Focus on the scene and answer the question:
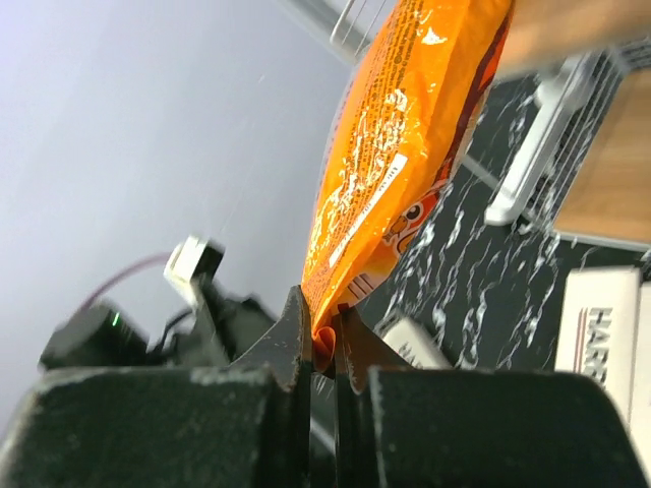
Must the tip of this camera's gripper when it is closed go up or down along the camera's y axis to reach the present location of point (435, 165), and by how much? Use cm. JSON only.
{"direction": "up", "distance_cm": 3.9}

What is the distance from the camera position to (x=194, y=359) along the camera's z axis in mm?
351

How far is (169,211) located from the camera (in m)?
0.712

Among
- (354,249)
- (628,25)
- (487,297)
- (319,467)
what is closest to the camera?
(354,249)

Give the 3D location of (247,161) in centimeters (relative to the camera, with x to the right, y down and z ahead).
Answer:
(-15.8, -16.8, 76.8)

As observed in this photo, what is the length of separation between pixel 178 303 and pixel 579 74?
70.2 centimetres

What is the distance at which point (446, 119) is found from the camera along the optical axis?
90 millimetres

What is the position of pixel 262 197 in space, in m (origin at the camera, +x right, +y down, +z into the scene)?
(-0.131, -0.100, 0.787)

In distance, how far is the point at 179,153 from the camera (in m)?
0.713

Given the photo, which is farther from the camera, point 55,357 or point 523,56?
point 55,357

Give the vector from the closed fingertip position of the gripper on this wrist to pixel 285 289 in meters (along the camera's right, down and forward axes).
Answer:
(-0.089, 0.065, 0.674)

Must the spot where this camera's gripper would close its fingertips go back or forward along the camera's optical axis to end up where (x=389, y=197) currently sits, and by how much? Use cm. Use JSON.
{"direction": "back", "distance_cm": 5.6}

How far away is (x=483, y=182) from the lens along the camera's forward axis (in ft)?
1.810

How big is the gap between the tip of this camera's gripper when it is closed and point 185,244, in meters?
0.279

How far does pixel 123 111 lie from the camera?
2.190 feet

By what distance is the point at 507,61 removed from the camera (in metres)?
0.217

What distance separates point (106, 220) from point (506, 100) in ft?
2.190

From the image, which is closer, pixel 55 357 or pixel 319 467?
pixel 55 357

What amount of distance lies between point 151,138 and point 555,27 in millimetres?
659

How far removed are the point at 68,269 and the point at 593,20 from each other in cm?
73.9

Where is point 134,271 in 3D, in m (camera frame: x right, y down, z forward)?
(-0.342, 0.042, 0.696)

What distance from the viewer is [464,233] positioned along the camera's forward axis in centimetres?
53.9

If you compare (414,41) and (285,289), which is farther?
(285,289)

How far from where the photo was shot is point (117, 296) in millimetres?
687

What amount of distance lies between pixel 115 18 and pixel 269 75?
0.883 feet

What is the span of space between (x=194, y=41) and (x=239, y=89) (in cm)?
11.0

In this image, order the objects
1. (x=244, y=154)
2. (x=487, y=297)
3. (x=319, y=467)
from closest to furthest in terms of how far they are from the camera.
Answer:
1. (x=487, y=297)
2. (x=319, y=467)
3. (x=244, y=154)
